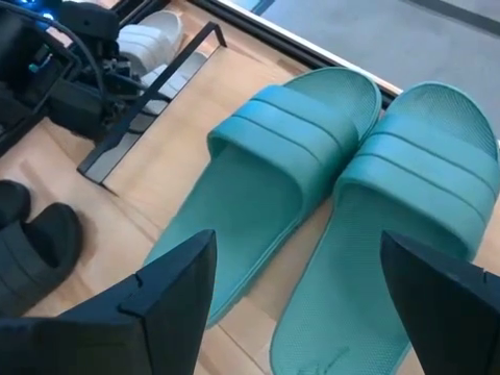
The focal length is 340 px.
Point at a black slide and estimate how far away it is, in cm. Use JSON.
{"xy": [19, 264], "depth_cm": 42.8}
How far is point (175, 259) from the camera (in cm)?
8.0
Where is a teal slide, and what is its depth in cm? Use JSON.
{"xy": [282, 146], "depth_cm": 24.2}
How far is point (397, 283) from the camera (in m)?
0.097
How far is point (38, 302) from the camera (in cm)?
45.3
